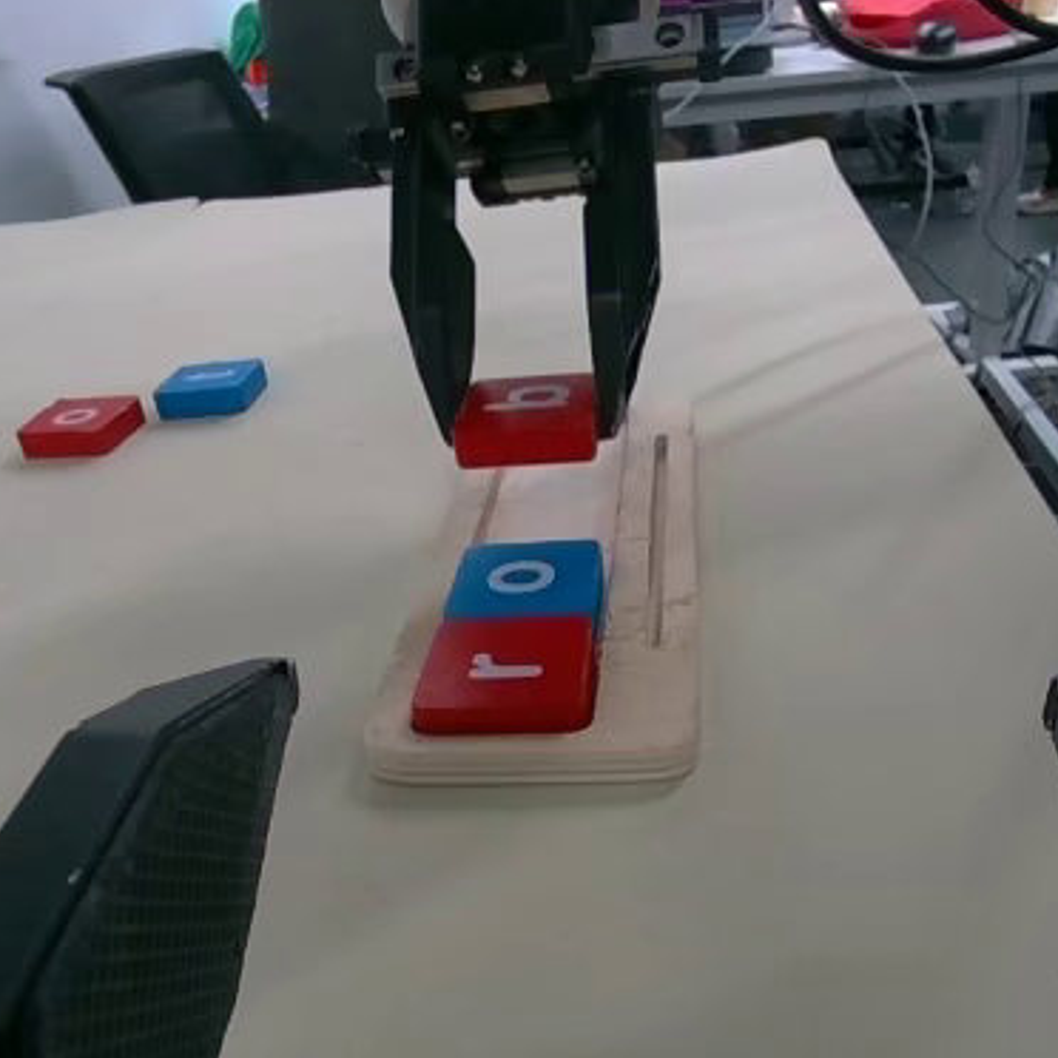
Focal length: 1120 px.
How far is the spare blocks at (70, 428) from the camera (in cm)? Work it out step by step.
Real span ≈ 3.8 cm
Edges: (18, 428), (140, 428)
Apparent span = 140 − 18 = 122 px
Depth = focal length × real span ÷ apparent span = 1120 × 3.8 ÷ 122 = 34.9 cm
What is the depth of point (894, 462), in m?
0.305
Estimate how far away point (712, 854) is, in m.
0.184
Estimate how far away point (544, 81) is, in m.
0.214
